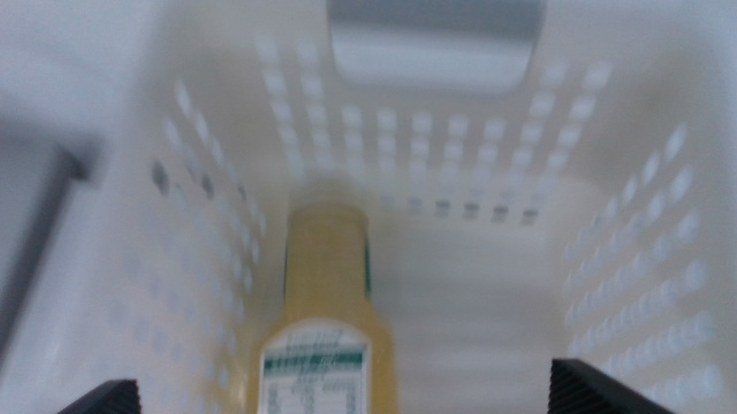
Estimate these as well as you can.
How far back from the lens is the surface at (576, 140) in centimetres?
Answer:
23.0 cm.
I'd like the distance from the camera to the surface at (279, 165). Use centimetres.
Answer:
26.8 cm.
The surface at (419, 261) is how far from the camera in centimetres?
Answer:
28.8 cm.
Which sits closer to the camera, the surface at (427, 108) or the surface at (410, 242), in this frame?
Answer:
The surface at (427, 108).
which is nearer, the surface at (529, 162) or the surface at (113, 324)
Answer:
The surface at (113, 324).
